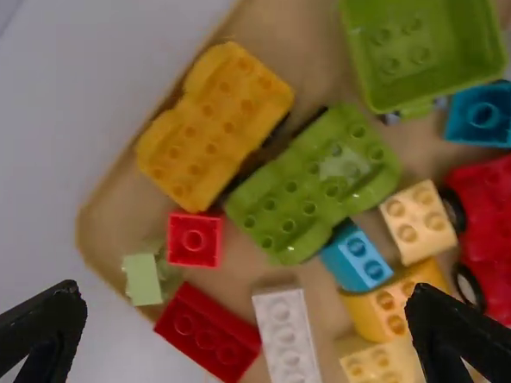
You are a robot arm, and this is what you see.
- If the blue block @ column 358, row 258 tows the red car @ column 489, row 229 behind it, which way is the pair heading in the image, left or right?
= left
- Asked to hand over the right-hand one of the two as seen in the picture, which would you give, the blue block @ column 358, row 258 or the red car @ column 489, row 229?
= the red car
